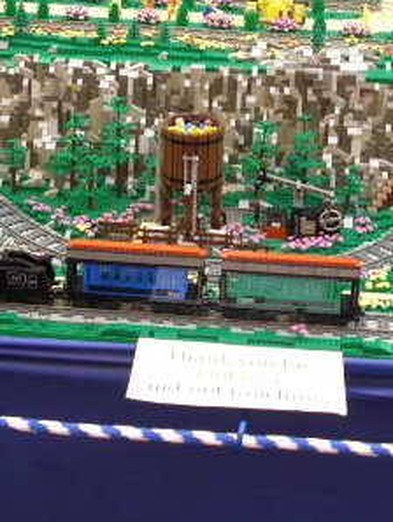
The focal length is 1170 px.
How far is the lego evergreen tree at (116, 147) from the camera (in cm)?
201.2
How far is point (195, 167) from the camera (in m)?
1.92
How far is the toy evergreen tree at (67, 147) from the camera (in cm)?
207.0
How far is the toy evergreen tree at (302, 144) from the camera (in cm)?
205.0
